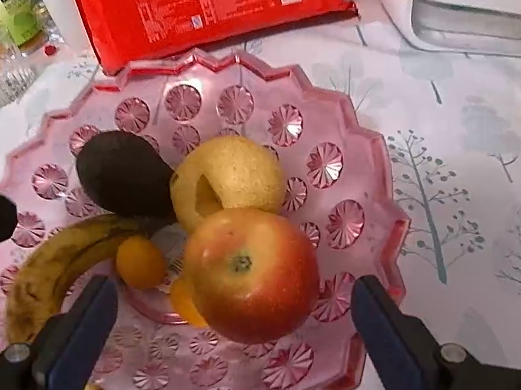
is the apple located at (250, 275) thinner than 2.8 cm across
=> no
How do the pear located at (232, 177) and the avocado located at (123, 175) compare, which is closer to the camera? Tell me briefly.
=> I'd say the pear.
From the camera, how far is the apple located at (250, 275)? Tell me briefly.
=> Approximately 15.5 cm.
